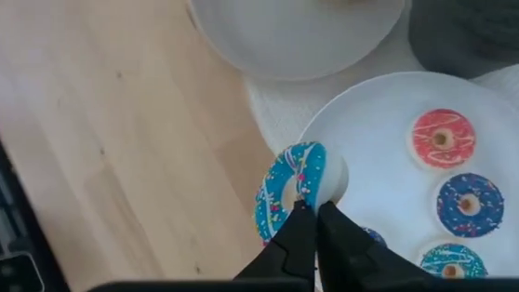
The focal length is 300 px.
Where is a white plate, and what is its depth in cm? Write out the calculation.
Location: (289, 40)
Opposite edges: (208, 39), (381, 39)
Apparent size = 381 - 208 = 173 px
Actual size ≈ 14.6 cm
Depth = focal length · actual size / apparent size = 300 · 14.6 / 173 = 25.3 cm
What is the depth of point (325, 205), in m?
0.097
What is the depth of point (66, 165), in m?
0.294
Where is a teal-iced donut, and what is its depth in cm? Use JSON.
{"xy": [305, 163], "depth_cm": 11.2}
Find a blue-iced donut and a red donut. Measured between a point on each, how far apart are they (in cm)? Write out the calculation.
Blue-iced donut: at (469, 196), depth ≈ 22.2 cm
Red donut: at (444, 136), depth ≈ 22.8 cm
Gap in the image plane ≈ 4.8 cm
Depth gap = 22.8 - 22.2 = 0.6 cm
Distance = √(gap in the image plane² + depth gap²) = √(4.8² + 0.6²) = 4.8 cm
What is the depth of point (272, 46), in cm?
26.8
